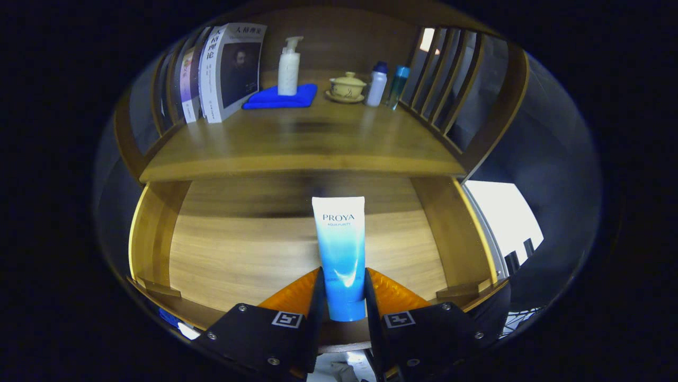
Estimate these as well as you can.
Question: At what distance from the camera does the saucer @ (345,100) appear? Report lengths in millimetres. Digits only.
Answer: 308

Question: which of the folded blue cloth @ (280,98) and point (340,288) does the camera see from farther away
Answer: folded blue cloth @ (280,98)

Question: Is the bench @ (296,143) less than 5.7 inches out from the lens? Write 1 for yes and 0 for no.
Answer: 0

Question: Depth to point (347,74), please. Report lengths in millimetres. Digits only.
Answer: 279

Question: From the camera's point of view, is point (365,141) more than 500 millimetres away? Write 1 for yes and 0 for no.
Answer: 0

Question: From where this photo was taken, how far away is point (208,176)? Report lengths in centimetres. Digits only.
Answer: 16.0

